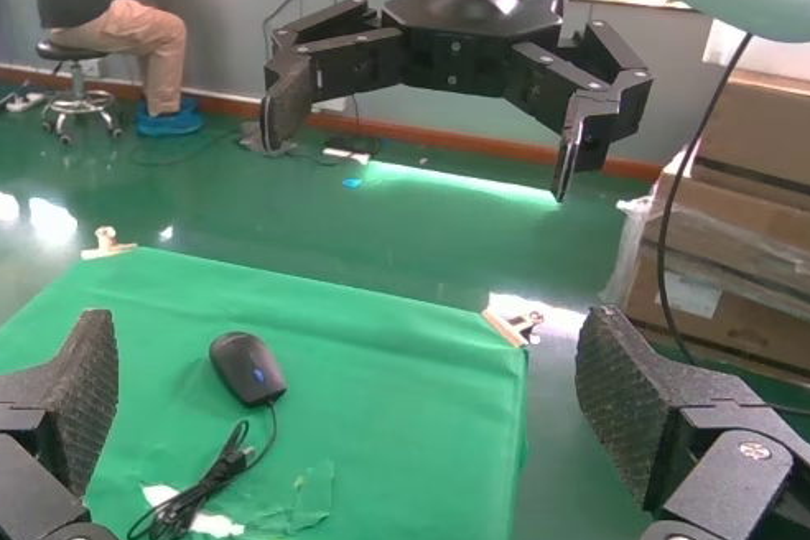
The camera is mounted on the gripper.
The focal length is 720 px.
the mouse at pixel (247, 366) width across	6.0 centimetres
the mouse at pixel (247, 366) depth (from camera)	74.7 centimetres
